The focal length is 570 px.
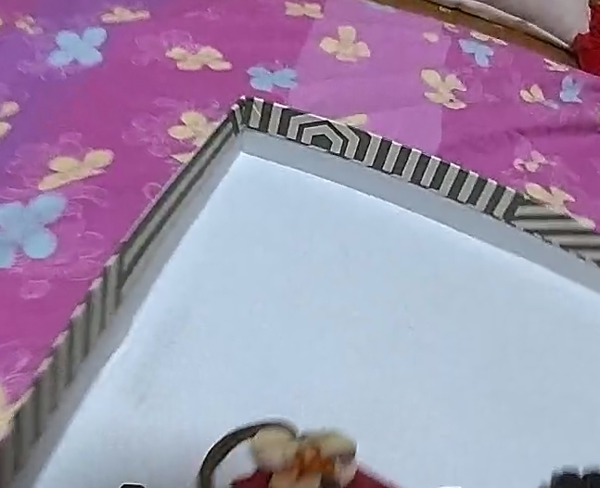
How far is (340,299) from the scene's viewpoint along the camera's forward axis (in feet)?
0.81

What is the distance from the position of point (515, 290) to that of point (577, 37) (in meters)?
0.61

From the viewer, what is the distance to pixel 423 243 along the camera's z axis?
28.3 centimetres

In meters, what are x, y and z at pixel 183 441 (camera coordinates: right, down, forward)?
(-0.041, 0.068, 0.187)

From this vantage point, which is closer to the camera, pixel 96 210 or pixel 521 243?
pixel 96 210

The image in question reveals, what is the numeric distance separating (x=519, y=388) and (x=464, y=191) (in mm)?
103

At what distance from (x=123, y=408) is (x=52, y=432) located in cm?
2.8

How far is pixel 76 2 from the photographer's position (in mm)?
437

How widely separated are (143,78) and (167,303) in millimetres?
192

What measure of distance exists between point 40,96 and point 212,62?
4.77 inches

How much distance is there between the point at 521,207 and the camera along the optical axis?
0.909 ft

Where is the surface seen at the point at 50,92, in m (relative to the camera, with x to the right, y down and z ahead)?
(-0.154, -0.102, 0.331)

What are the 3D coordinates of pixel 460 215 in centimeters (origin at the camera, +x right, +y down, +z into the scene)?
(8.3, -1.7, 29.0)

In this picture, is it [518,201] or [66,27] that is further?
[66,27]

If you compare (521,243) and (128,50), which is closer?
(521,243)

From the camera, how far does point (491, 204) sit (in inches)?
11.08

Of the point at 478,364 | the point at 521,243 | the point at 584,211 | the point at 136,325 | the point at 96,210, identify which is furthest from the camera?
the point at 584,211

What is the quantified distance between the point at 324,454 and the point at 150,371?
0.233 ft

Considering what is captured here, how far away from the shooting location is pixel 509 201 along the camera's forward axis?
10.94 inches

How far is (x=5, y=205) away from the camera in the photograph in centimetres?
23.1

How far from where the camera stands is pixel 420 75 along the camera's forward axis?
1.382 feet

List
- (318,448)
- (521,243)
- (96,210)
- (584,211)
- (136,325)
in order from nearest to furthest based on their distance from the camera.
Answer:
(318,448)
(136,325)
(96,210)
(521,243)
(584,211)

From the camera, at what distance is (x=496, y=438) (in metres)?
0.21
